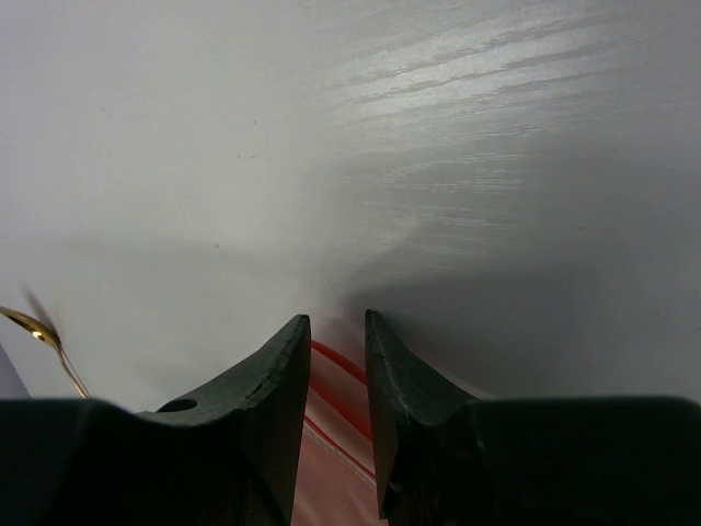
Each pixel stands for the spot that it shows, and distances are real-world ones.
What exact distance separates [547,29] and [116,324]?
1.038 ft

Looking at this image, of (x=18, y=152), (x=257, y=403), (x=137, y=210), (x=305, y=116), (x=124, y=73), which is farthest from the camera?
(x=18, y=152)

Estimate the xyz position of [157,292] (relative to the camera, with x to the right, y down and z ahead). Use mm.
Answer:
(-111, 15, 246)

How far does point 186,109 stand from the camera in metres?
0.164

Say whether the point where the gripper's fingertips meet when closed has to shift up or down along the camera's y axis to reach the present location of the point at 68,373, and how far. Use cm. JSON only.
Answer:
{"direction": "down", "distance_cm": 9.4}

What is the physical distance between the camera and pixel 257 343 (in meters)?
0.204

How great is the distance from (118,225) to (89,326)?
154mm

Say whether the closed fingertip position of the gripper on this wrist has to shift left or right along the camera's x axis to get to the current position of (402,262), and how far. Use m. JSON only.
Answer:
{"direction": "right", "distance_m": 0.021}

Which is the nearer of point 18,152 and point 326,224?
point 326,224

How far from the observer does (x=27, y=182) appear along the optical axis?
297 millimetres

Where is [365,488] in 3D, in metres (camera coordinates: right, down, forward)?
(0.006, 0.101, 0.196)

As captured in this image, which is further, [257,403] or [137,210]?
[137,210]

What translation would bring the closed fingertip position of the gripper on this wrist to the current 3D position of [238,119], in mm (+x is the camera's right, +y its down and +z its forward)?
(-35, -70, 1)

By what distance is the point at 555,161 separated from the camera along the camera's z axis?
9.7 centimetres

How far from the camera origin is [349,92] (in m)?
0.120

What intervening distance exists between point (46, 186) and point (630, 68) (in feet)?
1.054

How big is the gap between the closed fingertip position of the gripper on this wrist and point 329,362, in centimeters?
3.3

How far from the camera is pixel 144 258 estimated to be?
0.778ft

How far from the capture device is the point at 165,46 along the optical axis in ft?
0.514

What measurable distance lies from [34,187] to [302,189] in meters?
0.250

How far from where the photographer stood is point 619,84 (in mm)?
84

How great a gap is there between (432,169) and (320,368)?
0.330 feet

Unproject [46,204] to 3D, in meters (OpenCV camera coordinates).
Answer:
(-0.209, -0.042, 0.293)

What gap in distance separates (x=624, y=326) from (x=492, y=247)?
0.036m

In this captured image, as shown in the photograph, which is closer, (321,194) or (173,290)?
(321,194)

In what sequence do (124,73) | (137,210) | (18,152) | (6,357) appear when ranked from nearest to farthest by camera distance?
(124,73) → (137,210) → (18,152) → (6,357)

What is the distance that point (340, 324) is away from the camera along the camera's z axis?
16.3 centimetres
